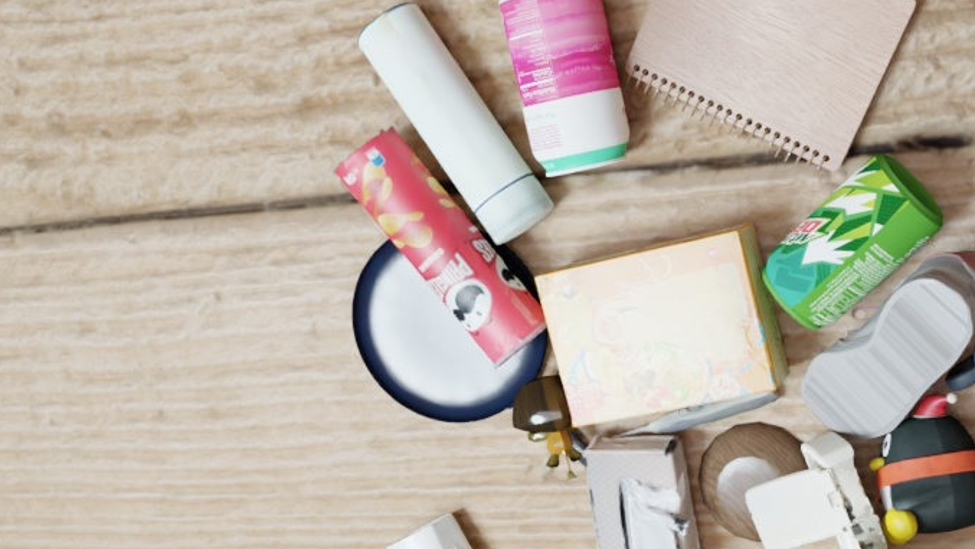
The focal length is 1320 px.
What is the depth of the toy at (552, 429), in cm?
123.7
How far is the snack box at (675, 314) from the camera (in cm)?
118.8
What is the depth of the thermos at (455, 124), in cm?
121.3
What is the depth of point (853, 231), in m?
1.08
